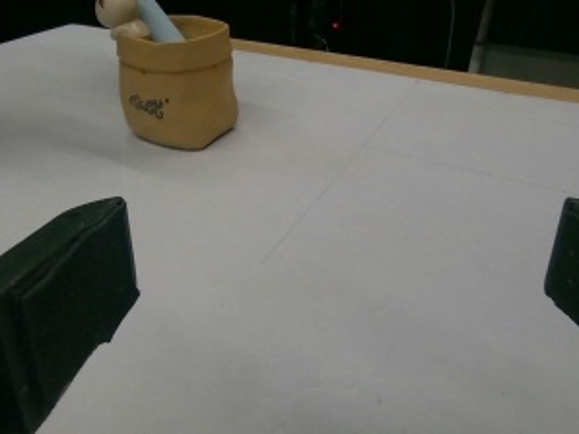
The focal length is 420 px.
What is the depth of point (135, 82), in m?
0.28
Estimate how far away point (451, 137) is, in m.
0.31
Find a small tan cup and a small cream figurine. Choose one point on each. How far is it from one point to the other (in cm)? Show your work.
Small tan cup: at (179, 108), depth ~ 28.2 cm
Small cream figurine: at (117, 6), depth ~ 26.3 cm
Difference across the image ~ 6.9 cm
Depth difference = 28.2 - 26.3 = 1.9 cm
Straight-line distance = sqrt(difference across the image**2 + depth difference**2) = sqrt(6.9**2 + 1.9**2) = 7.2 cm
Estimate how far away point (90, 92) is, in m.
0.40
